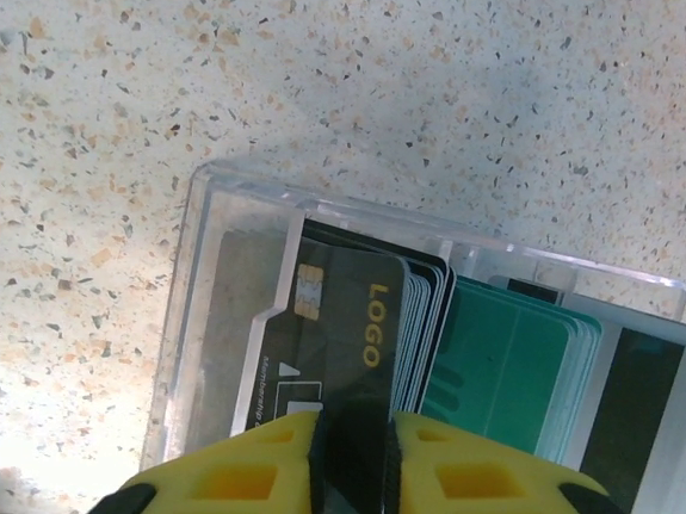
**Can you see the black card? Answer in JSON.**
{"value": true}

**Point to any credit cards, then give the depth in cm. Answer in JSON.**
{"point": [488, 364], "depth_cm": 10.4}

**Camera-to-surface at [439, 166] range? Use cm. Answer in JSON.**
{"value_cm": 15.6}

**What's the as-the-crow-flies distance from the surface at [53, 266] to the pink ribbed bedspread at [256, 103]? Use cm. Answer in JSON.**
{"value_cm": null}

